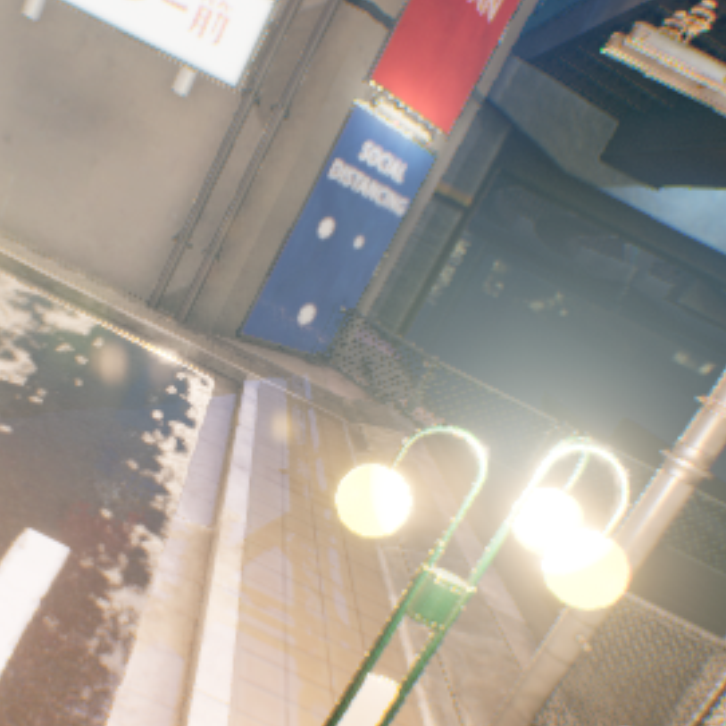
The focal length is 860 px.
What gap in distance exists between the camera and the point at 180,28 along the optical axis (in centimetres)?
1342

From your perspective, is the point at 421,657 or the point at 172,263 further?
the point at 172,263

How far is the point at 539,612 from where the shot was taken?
896 centimetres

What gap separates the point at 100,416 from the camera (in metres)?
8.71

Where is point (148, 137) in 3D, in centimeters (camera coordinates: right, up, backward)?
(-362, 370, -1391)

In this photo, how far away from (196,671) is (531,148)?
26369 mm

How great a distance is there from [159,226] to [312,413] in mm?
4286

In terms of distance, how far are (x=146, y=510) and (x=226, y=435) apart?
3187mm

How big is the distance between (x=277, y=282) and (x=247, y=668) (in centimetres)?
1046

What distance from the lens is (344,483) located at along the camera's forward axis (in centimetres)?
333

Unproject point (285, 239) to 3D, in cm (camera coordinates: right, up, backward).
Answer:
(-146, 210, -1487)

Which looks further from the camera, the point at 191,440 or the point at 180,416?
the point at 180,416

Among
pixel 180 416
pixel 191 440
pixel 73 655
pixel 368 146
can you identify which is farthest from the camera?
pixel 368 146

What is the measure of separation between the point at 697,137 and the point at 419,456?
1410cm

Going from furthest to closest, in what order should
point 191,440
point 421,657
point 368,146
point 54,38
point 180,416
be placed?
point 368,146
point 54,38
point 180,416
point 191,440
point 421,657

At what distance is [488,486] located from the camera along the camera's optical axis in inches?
532

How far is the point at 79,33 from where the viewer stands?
13473 millimetres

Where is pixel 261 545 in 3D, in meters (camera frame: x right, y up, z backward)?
(-0.92, -1.57, -7.25)

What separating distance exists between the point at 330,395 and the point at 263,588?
334 inches

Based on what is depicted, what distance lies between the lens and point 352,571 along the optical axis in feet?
25.6

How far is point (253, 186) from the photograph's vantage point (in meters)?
14.3

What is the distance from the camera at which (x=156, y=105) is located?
1382 cm
